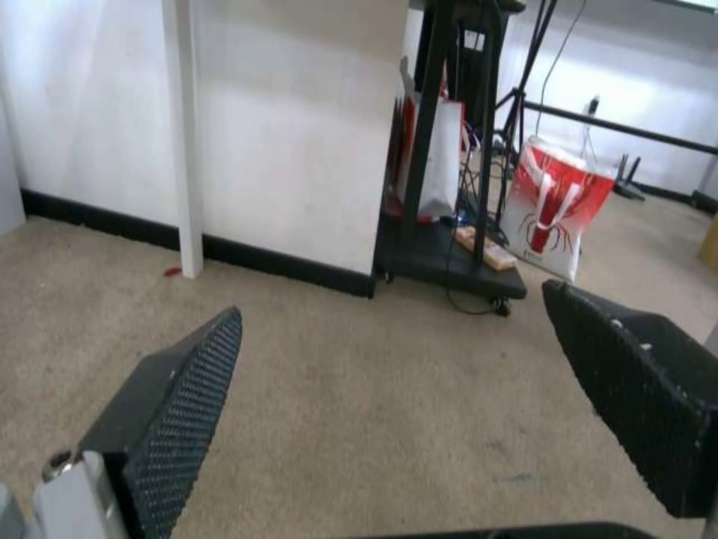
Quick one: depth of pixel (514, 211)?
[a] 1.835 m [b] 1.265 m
[b]
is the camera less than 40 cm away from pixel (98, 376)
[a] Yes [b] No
[b]
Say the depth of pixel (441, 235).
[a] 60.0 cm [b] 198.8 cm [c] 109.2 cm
[c]
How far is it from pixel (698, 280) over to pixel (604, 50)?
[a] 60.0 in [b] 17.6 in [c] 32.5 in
[a]
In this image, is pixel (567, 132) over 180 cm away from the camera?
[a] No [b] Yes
[b]
